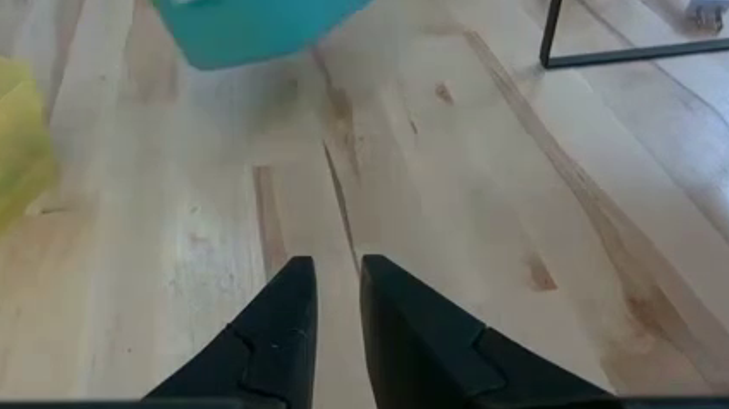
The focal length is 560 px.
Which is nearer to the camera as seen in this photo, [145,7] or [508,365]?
[508,365]

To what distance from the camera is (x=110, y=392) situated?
22.6cm

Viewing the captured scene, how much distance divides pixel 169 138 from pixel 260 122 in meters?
0.058

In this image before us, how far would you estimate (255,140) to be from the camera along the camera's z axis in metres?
0.338

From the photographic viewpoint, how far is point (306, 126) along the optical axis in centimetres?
34.7

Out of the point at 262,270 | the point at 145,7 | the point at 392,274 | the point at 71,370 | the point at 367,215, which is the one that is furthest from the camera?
the point at 145,7

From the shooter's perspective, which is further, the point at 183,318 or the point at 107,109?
the point at 107,109

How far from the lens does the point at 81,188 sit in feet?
1.010

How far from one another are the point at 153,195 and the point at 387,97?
160 millimetres

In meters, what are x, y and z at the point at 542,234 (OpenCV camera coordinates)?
(0.087, 0.015, 0.291)

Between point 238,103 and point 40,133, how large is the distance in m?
0.122

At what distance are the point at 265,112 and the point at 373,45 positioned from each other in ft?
0.341

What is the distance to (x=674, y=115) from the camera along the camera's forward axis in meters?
0.354

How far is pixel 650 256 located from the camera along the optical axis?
11.09 inches

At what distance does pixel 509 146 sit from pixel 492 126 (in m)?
0.020

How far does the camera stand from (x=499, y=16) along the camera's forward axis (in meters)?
0.436

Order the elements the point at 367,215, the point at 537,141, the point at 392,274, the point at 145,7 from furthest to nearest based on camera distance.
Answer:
the point at 145,7 → the point at 537,141 → the point at 367,215 → the point at 392,274

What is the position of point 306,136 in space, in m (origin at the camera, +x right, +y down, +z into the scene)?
(-0.036, -0.041, 0.341)

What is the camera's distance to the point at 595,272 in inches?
10.85

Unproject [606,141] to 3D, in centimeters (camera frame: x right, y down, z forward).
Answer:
(13.6, -3.6, 33.8)

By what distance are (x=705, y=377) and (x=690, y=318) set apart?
0.089 ft

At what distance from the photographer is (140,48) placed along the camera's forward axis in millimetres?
411

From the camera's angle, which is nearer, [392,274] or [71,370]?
[392,274]
